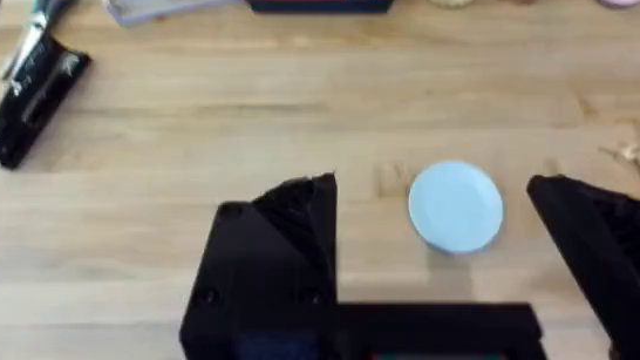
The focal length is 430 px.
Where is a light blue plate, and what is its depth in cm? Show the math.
Location: (455, 206)
Edge pixels: (408, 206), (502, 206)
Size in the image = 502 - 408 = 94 px
True size ≈ 11.5 cm
Distance from the camera = focal length × true size / size in the image = 430 × 11.5 / 94 = 52.6 cm
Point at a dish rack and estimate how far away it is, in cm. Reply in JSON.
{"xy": [141, 0], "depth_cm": 62.4}
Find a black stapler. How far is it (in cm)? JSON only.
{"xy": [47, 77], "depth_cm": 56.8}
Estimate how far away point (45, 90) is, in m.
0.566
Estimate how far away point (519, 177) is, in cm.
54.3
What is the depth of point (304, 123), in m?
0.571
